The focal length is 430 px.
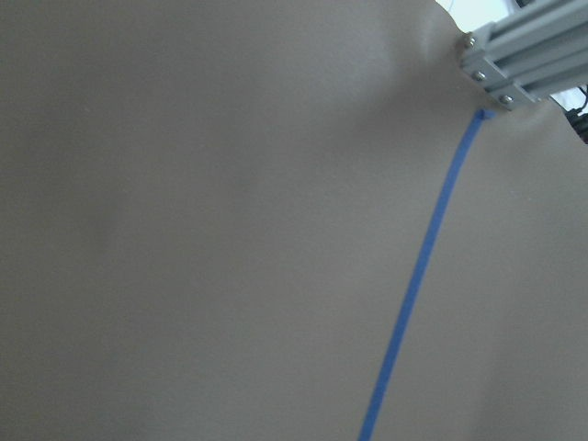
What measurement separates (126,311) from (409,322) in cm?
19.3

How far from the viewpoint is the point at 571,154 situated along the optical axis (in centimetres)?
38.8

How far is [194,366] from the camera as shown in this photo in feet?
0.810

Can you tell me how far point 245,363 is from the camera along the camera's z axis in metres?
0.260

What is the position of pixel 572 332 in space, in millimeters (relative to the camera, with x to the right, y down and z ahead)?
(252, 99, 384)

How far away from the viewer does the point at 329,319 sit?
283 millimetres

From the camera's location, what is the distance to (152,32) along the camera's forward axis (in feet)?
0.790

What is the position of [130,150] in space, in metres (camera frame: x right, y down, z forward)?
(-0.090, -0.040, 0.235)

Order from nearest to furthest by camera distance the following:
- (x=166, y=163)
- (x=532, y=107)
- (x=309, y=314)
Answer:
(x=166, y=163)
(x=309, y=314)
(x=532, y=107)

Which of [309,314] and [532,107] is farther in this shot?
[532,107]

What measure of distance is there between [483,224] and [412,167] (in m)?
0.083

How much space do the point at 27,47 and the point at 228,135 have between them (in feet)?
0.365

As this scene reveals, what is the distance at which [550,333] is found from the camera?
372 millimetres

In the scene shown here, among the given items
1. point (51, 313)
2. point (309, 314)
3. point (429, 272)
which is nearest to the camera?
point (51, 313)

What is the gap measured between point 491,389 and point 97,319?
29.9 cm

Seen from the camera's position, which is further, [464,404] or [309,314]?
[464,404]

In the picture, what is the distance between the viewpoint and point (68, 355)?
0.221 metres

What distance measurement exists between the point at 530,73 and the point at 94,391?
1.150 feet

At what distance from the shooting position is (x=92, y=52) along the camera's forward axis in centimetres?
22.8

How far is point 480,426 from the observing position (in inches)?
13.26

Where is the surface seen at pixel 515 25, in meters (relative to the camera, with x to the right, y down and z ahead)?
(0.154, -0.136, 0.294)

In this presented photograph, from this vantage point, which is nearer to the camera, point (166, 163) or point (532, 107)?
point (166, 163)

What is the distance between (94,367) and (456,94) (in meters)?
0.311
